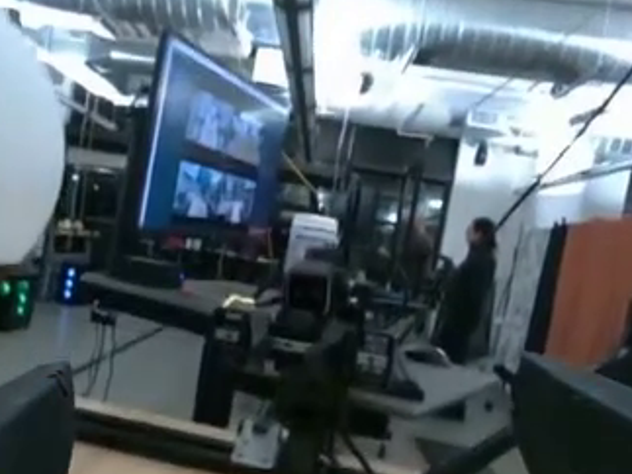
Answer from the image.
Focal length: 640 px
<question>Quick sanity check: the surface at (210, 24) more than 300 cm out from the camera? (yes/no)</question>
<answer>yes</answer>
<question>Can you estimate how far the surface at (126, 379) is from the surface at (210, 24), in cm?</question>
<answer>256.7 cm</answer>
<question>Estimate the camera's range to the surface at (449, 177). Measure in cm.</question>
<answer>487.1 cm</answer>
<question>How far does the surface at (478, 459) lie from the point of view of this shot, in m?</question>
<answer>0.798 m</answer>
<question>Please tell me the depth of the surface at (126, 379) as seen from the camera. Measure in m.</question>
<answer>3.178 m</answer>
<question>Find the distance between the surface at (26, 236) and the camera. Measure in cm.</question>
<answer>34.5 cm</answer>
